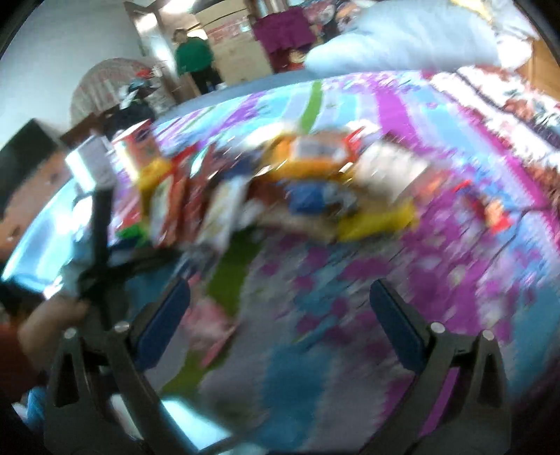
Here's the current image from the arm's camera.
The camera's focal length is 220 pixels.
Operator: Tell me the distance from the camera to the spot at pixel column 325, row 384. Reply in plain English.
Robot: It's 11.4 cm away.
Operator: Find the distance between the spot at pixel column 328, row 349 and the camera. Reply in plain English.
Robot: The camera is 13.4 cm from the spot at pixel column 328, row 349.
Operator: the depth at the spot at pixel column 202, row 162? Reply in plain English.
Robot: Maybe 22.3 cm.
